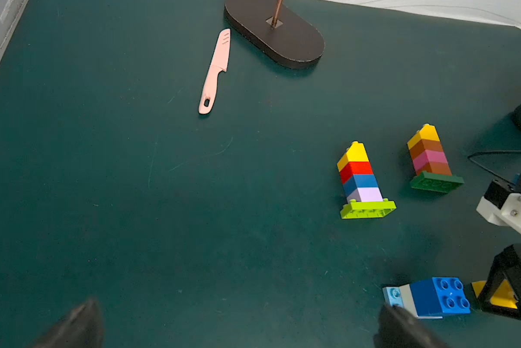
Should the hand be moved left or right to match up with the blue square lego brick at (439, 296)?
right
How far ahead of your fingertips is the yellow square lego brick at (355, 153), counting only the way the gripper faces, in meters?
0.308
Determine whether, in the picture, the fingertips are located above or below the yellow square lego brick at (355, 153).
below
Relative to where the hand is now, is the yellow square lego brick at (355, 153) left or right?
right
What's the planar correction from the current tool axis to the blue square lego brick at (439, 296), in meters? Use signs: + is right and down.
(0.206, 0.166)
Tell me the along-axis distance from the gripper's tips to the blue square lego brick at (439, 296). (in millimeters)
144
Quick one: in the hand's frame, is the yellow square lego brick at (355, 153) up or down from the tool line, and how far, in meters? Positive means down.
0.092
